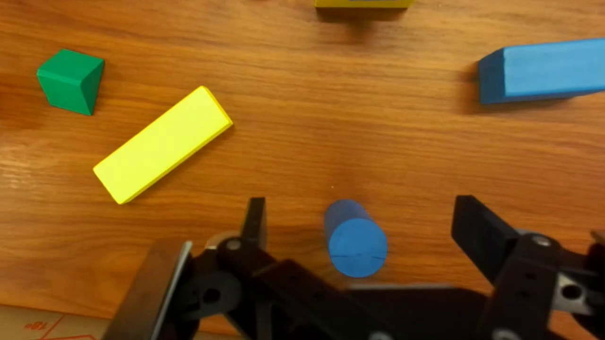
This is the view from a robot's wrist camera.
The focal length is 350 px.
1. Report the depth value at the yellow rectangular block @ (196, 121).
Looking through the camera, the yellow rectangular block @ (196, 121) is about 22.6cm away.
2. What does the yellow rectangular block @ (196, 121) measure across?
Measured across, the yellow rectangular block @ (196, 121) comes to 3.2cm.
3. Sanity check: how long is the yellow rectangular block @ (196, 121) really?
The longest measurement of the yellow rectangular block @ (196, 121) is around 9.3cm.
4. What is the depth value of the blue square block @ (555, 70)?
In this image, the depth of the blue square block @ (555, 70) is roughly 19.9cm.
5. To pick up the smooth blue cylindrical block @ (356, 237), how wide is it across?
The breadth of the smooth blue cylindrical block @ (356, 237) is about 3.1cm.
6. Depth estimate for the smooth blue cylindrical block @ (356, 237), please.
The depth of the smooth blue cylindrical block @ (356, 237) is 19.3cm.
